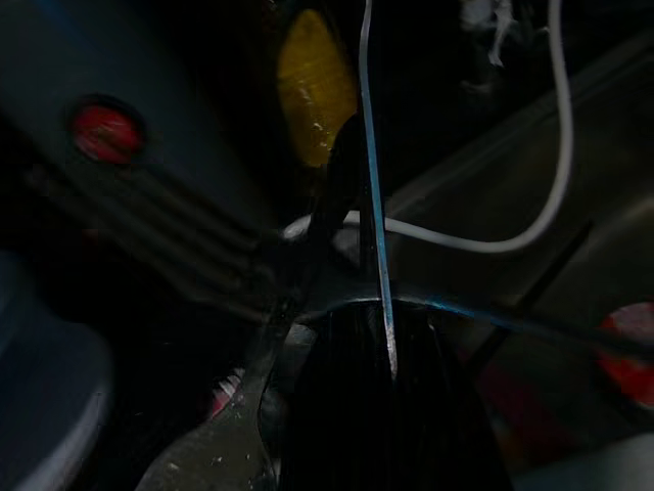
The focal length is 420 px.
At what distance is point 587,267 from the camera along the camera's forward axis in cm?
47.9

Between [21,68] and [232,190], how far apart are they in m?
0.14

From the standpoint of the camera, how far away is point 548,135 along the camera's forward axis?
17.12 inches

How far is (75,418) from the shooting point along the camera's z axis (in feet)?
0.90

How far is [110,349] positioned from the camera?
0.32 metres

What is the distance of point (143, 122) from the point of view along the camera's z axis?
0.25m

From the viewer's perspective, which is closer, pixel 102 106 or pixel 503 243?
pixel 102 106

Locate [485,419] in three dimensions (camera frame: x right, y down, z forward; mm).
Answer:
(26, 29, 68)

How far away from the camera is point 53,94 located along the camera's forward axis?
0.734 feet

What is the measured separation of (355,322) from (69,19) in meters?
0.23

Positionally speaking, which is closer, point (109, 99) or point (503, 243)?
point (109, 99)

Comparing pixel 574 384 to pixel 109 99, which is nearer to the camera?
pixel 109 99

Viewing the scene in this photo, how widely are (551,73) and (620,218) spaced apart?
198mm

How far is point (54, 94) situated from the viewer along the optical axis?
224 mm

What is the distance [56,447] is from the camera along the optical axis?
0.864ft

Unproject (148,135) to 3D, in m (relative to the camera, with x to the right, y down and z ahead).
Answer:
(-0.110, -0.065, 0.253)

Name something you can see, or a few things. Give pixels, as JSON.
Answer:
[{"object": "thin metal utensil", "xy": [377, 205]}]

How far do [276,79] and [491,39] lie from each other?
8.54 inches
